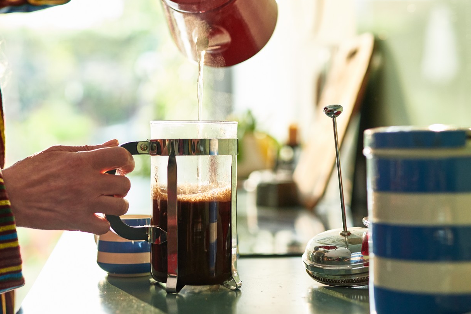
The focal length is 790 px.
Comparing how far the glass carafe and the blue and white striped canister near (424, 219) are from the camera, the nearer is the blue and white striped canister.
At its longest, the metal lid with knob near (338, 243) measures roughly 19.8 centimeters.
